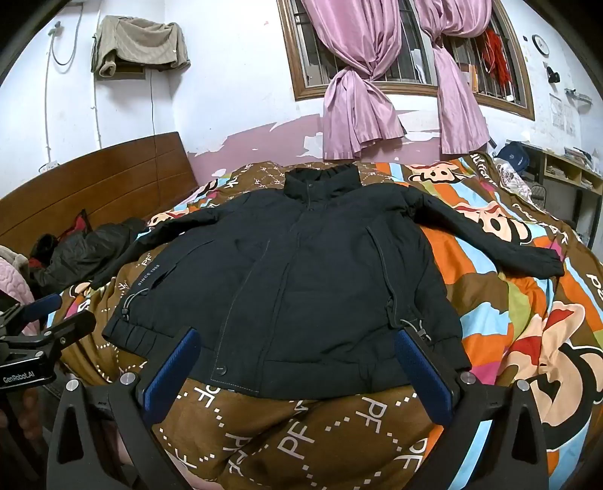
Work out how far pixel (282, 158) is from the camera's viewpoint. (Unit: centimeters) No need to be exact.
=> 139cm.
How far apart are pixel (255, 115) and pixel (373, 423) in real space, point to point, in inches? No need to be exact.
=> 62in.
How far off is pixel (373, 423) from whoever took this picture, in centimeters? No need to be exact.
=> 15cm.
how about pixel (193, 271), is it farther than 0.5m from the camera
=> No.
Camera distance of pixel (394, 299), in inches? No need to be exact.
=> 11in.
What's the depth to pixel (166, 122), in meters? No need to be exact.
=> 1.22m.
